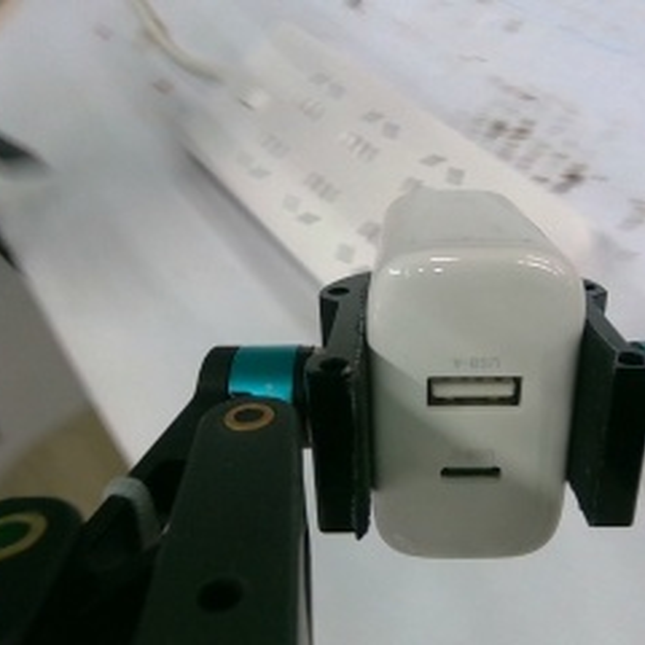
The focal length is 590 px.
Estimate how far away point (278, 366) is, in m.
0.09
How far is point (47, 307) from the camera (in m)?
0.35
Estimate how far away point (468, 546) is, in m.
0.10
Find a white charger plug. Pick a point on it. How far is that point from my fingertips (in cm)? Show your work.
Where the fingertips would meet: at (445, 367), depth ≈ 11.2 cm
White charger plug: at (474, 369), depth ≈ 8.9 cm
Forward = object depth − fingertip depth = 8.9 − 11.2 = -2.3 cm
Right of the fingertips ≈ 0.3 cm
Down from the fingertips ≈ -0.1 cm
Straight-line distance = √(forward² + right² + down²) = √((-2.3)² + 0.3² + (-0.1)²) = 2.3 cm
